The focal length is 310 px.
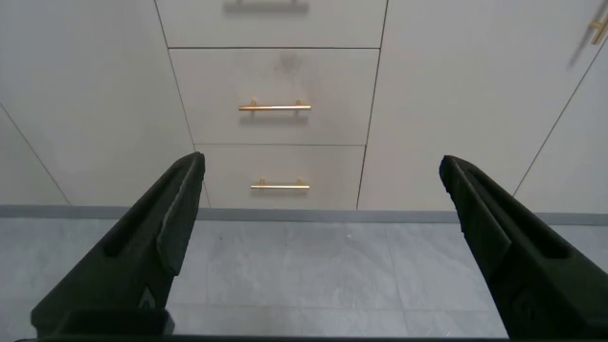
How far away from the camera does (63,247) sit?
3.093 feet

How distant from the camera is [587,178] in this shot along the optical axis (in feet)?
3.012

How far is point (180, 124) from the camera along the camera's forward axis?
0.765 metres

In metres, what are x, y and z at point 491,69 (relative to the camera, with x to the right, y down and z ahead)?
(0.419, -0.227, 0.693)

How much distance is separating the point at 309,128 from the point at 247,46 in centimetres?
24.5

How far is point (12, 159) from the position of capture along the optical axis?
847 millimetres

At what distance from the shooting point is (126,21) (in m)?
0.604

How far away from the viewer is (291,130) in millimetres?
786

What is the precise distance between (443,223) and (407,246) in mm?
160

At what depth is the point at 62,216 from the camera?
1.019 m

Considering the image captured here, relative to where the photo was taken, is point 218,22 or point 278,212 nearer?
point 218,22

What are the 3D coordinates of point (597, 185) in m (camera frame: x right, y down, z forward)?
(0.886, 0.044, 0.937)

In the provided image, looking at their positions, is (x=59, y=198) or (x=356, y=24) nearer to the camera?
(x=356, y=24)

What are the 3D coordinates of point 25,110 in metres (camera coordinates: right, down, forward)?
(-0.671, -0.145, 0.742)

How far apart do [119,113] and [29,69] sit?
0.190 meters

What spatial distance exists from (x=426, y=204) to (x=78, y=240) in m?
1.099

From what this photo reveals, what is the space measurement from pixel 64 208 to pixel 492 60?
1.280 meters

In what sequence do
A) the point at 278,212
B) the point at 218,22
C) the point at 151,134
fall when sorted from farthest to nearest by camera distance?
the point at 278,212 → the point at 151,134 → the point at 218,22

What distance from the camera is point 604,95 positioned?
729 millimetres

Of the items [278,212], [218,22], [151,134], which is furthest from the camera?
[278,212]

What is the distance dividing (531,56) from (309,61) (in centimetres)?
48.3

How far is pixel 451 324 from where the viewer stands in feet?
2.647
